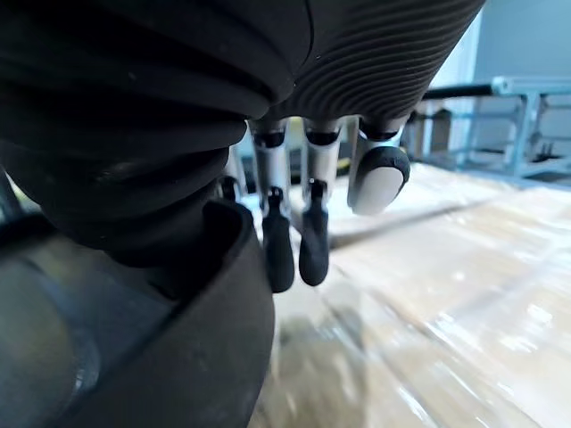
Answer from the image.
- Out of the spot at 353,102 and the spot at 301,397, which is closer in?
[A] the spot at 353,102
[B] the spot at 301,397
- A
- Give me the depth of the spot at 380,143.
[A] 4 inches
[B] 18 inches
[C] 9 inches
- A
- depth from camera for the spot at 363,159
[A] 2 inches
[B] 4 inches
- B
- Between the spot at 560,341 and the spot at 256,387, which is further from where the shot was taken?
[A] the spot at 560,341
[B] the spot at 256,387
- A
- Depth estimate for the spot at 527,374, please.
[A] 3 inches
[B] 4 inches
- B
